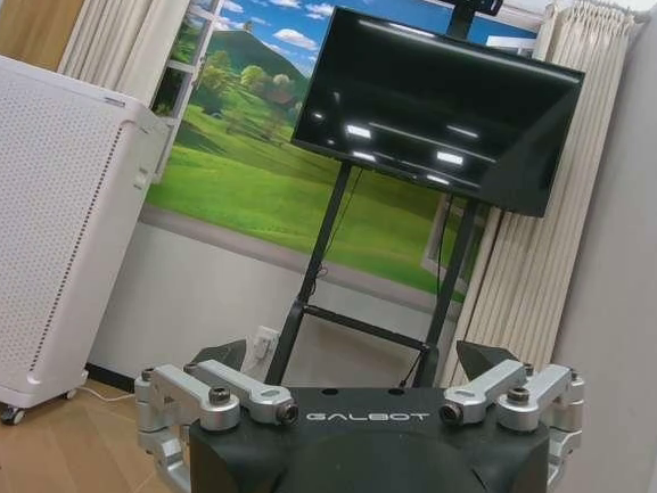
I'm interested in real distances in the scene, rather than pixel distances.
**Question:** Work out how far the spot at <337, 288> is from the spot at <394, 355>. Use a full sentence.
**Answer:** As the crow flies, the spot at <337, 288> to the spot at <394, 355> is 0.35 metres.

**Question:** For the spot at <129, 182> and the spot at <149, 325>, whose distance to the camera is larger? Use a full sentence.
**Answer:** Ranking the spot at <129, 182> and the spot at <149, 325> by depth, the farther comes out as the spot at <149, 325>.

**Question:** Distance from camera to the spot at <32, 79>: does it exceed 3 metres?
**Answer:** No

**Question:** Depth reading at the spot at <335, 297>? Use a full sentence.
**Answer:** The spot at <335, 297> lies at roughly 1.81 metres from the camera.

